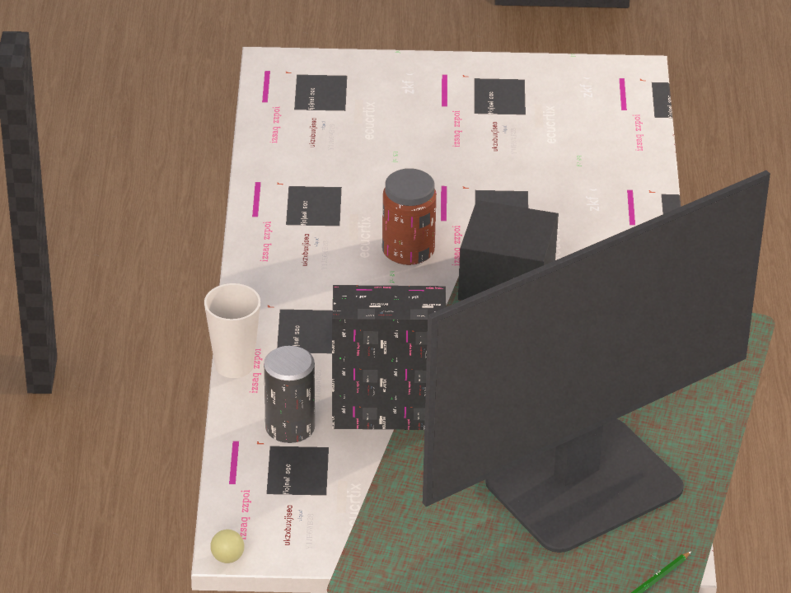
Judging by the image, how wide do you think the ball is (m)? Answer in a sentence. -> The span of the ball from edge to edge is 0.04 m.
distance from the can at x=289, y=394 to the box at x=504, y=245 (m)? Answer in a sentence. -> The can at x=289, y=394 and the box at x=504, y=245 sit about 0.42 m from each other.
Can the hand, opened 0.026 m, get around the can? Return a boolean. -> False
